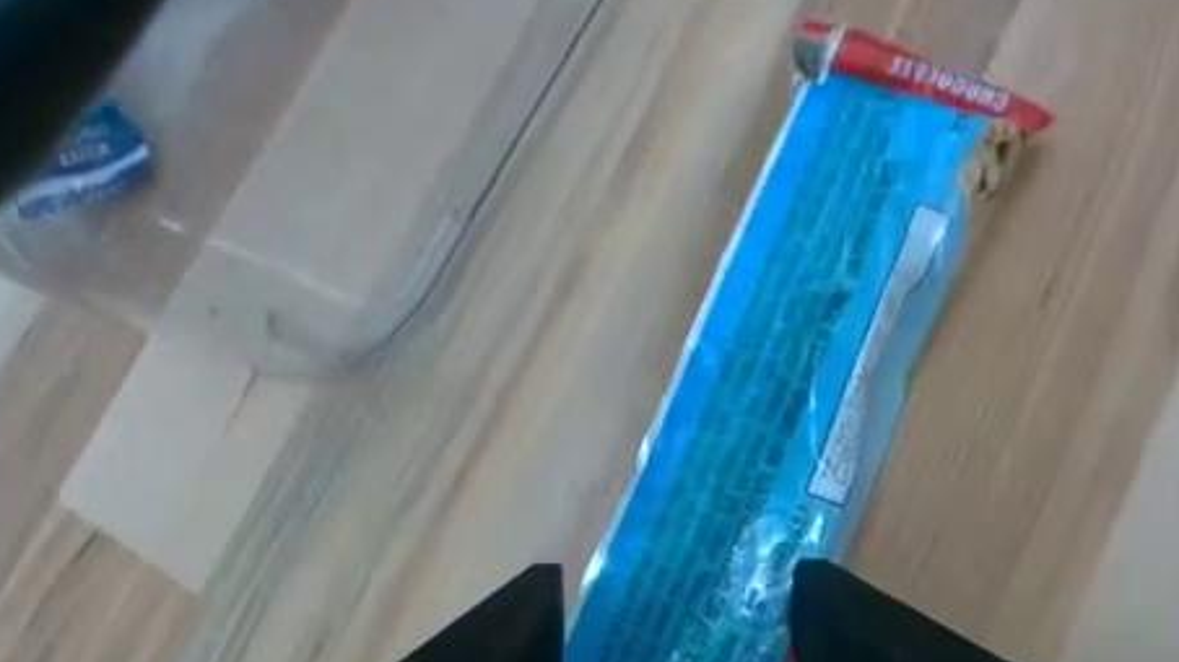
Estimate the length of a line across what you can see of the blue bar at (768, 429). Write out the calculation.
Actual size ≈ 3.2 cm
Edge pixels: (668, 389), (878, 473)
Size in the image = sqrt((878 - 668)^2 + (473 - 389)^2) = 226 px
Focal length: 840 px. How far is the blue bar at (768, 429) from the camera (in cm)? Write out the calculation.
Distance = focal length * actual size / size in the image = 840 * 3.2 / 226 = 11.9 cm
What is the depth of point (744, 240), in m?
0.123
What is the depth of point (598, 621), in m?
0.116
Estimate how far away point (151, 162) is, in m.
0.186
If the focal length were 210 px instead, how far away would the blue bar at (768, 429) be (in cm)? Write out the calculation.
Distance = focal length * actual size / size in the image = 210 * 3.2 / 226 = 3.0 cm
